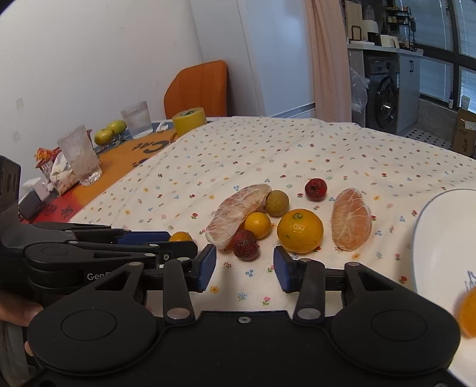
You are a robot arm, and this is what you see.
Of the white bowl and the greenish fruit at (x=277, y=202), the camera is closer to the white bowl.
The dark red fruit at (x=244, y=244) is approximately 2.1 centimetres in width.
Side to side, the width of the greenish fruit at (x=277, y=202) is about 2.5 centimetres.
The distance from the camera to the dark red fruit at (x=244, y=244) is 18.3 centimetres.
